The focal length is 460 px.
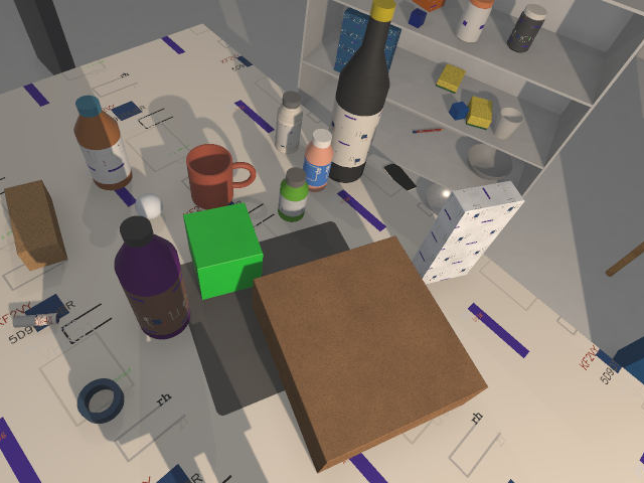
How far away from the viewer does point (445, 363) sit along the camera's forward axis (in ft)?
1.818

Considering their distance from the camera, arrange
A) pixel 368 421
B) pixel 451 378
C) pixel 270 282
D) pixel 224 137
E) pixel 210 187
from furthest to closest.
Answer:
pixel 224 137, pixel 210 187, pixel 270 282, pixel 451 378, pixel 368 421

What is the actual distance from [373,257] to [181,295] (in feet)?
0.841

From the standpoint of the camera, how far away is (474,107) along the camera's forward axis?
1.475 metres

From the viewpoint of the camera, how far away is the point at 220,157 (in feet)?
2.361

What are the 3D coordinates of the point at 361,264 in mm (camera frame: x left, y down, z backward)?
(-54, 31, -618)

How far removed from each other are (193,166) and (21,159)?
28.5cm

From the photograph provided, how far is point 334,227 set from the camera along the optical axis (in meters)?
0.745

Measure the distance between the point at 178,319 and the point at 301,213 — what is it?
0.257 metres

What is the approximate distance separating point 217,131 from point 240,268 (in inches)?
13.21

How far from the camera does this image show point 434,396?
20.83 inches

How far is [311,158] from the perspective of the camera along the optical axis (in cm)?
72.1

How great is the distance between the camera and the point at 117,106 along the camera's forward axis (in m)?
0.832

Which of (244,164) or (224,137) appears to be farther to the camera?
(224,137)

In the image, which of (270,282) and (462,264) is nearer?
(270,282)

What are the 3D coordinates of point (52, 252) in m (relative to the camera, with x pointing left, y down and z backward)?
(0.367, 0.014, -0.621)

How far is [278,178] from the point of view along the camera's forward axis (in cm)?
78.8
